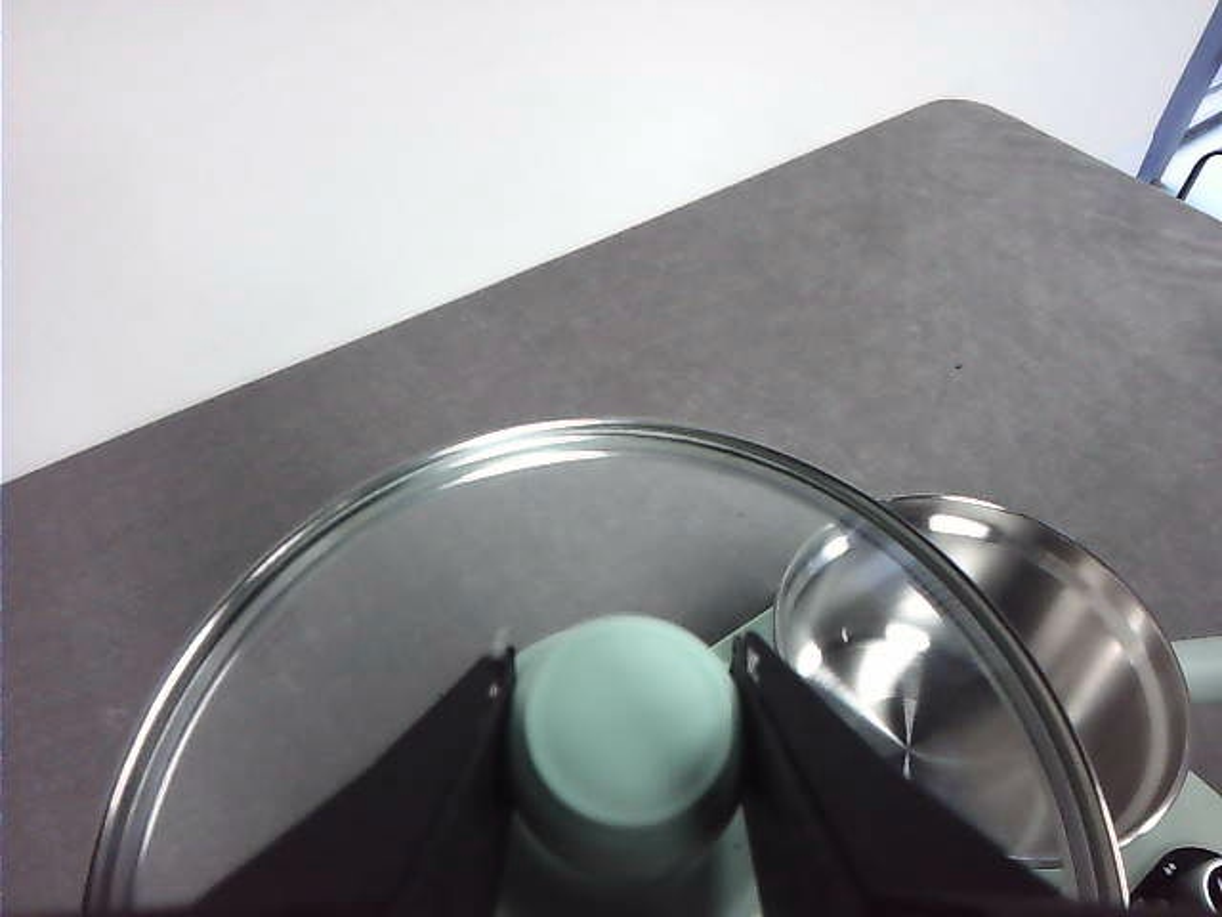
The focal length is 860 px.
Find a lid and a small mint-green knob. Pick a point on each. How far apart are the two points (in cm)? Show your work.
Lid: pixel (329, 625), depth: about 15.4 cm
Small mint-green knob: pixel (625, 705), depth: about 10.6 cm
Offset across the image: about 5.2 cm
Depth offset = 15.4 - 10.6 = 4.8 cm
Distance = sqrt(offset across the image^2 + depth offset^2) = sqrt(5.2^2 + 4.8^2) = 7.1 cm
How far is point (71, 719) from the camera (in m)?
0.452
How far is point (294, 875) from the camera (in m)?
0.070
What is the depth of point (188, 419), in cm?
59.6
